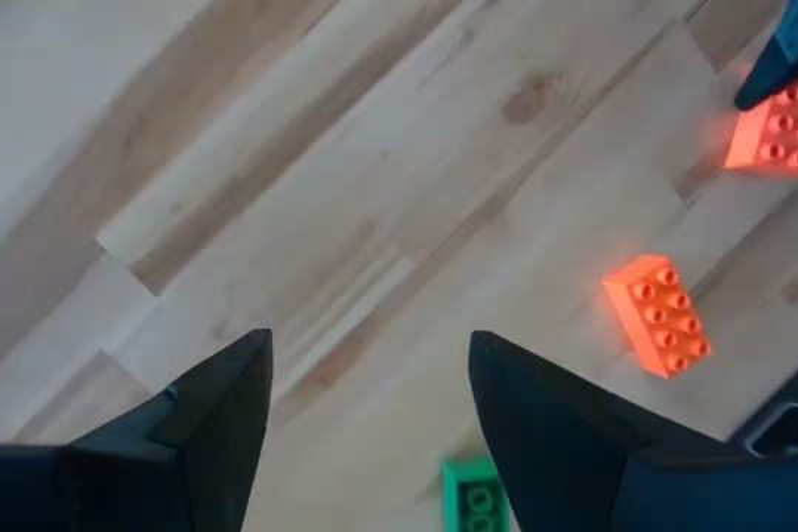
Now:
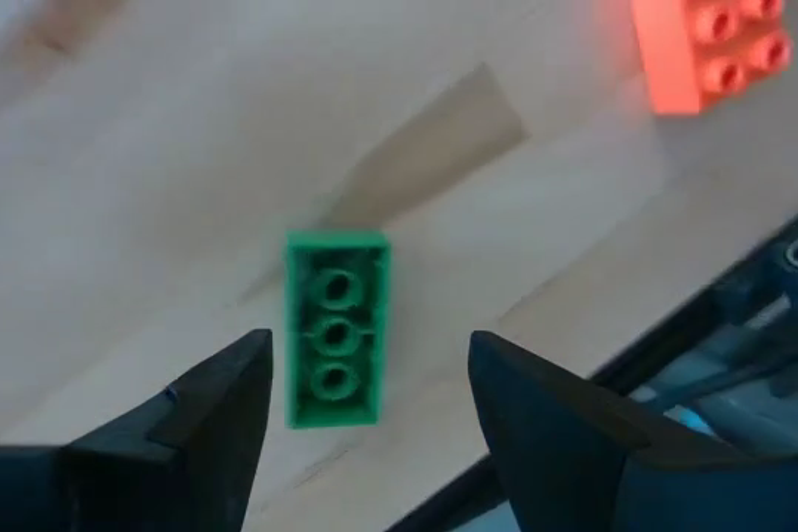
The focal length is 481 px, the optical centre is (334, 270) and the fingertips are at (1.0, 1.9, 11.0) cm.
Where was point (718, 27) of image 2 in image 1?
[657, 317]
